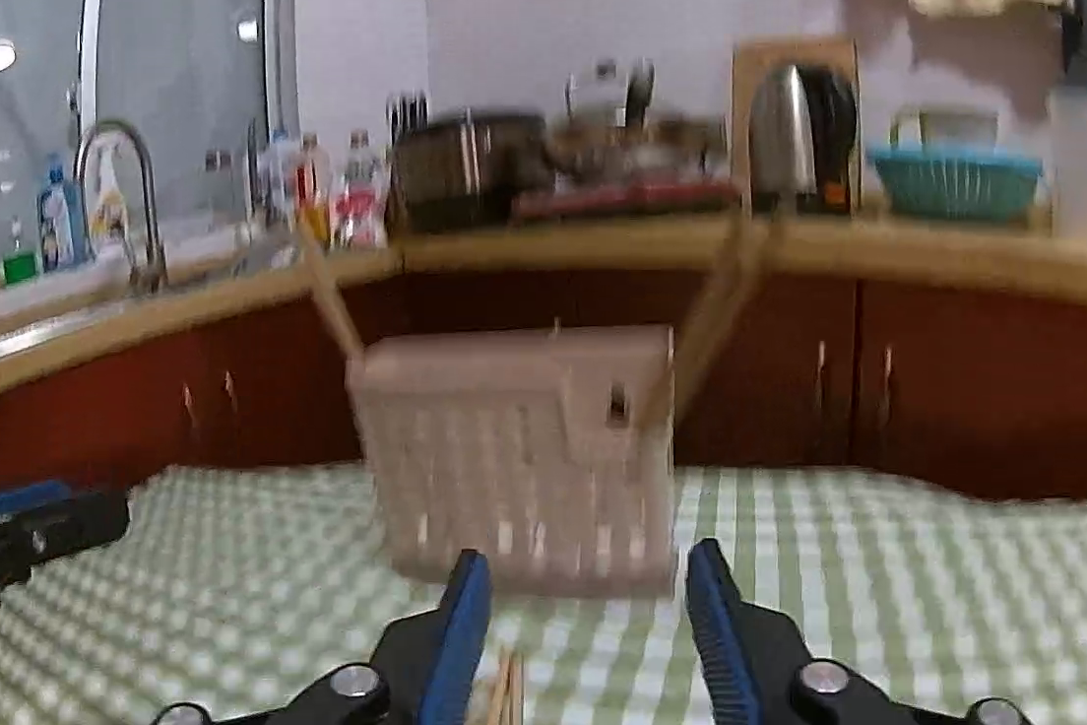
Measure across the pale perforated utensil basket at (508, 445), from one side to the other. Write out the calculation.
Physical span ~ 15.9 cm
Edges: (509, 334), (514, 589)
Apparent span = sqrt((514 - 509)**2 + (589 - 334)**2) = 255 px
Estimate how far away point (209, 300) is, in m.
0.705
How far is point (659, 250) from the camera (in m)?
0.679
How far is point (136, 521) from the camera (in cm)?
48.2
